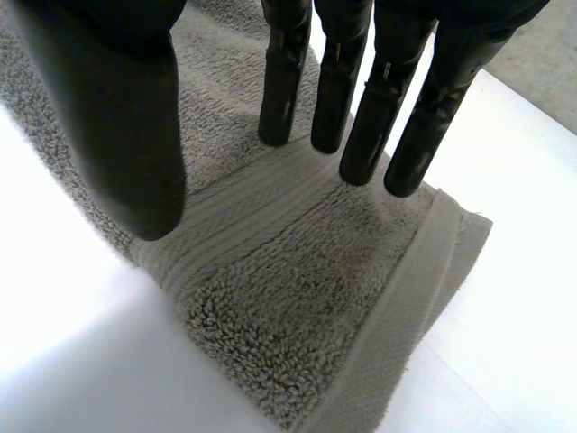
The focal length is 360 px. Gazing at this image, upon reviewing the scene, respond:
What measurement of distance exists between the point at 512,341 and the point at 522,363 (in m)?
0.01

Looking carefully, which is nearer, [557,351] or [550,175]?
[557,351]

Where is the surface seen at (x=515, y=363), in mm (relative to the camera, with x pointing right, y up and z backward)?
(130, -85, -198)

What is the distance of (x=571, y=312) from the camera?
242mm

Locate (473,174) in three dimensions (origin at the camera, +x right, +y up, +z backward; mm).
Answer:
(173, 36, -325)

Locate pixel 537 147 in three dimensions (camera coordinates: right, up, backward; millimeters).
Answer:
(313, 82, -436)

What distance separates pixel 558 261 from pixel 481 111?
0.797 ft

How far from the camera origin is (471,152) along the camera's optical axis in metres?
0.36

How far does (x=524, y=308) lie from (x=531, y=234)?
3.38 inches

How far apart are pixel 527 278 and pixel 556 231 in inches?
3.57

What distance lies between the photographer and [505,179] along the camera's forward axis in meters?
0.34

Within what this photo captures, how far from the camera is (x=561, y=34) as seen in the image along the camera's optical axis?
0.50 metres

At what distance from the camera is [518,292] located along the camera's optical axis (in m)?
0.23

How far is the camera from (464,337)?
19.8cm

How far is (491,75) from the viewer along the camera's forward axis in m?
0.57

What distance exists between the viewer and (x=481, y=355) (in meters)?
0.20

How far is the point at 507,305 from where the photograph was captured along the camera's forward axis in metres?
0.22

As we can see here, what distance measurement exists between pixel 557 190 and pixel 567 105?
25.7 centimetres

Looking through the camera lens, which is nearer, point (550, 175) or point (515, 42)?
point (550, 175)

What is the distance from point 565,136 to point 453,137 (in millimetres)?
278

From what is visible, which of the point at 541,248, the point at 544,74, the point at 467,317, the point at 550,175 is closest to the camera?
the point at 467,317

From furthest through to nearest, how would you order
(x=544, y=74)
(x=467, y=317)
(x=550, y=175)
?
(x=544, y=74) > (x=550, y=175) > (x=467, y=317)
